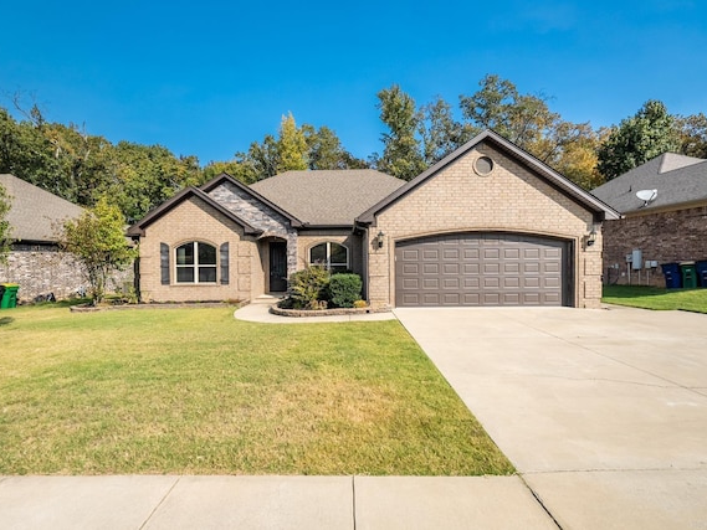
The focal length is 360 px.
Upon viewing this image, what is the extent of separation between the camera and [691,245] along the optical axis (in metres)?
16.6

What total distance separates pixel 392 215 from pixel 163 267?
9393mm

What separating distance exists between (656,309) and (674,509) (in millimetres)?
11936

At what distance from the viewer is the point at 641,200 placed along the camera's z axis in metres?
19.3

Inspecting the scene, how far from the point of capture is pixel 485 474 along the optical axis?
2929mm

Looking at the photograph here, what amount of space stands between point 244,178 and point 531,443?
34446 millimetres

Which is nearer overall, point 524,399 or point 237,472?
point 237,472

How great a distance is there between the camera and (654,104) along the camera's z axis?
96.4 feet

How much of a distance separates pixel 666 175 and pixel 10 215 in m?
33.6

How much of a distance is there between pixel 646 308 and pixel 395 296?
8160 mm

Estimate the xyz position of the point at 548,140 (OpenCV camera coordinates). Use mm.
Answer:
(17914, -11467, 34141)

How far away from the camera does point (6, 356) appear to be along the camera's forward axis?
21.7 ft

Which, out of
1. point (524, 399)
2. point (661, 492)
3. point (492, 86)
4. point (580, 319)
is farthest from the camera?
point (492, 86)

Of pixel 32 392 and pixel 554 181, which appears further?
pixel 554 181

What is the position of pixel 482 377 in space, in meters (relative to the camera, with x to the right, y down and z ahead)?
(1.83, 1.61, 5.25)

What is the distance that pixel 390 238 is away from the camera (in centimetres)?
1235

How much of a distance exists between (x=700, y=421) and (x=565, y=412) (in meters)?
1.25

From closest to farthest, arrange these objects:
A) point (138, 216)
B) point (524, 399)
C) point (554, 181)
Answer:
1. point (524, 399)
2. point (554, 181)
3. point (138, 216)

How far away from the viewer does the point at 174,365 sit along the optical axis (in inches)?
233

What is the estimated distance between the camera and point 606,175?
31356 mm

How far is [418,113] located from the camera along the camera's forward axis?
35156 mm

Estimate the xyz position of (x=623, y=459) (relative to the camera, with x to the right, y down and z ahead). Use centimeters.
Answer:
(229, 166, 319)

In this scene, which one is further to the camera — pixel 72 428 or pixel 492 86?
pixel 492 86
